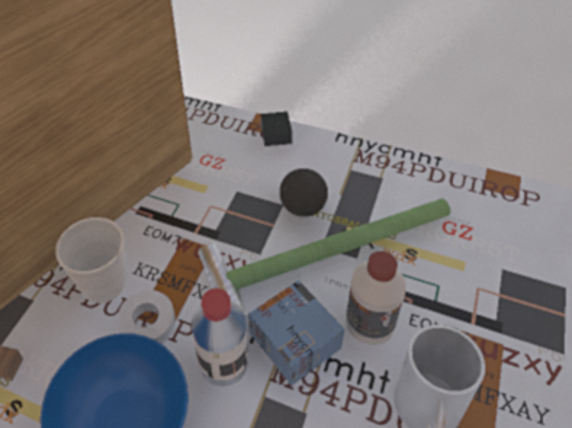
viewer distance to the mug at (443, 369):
0.679 metres.
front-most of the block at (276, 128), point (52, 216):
Point (52, 216).
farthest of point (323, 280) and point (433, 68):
Point (433, 68).
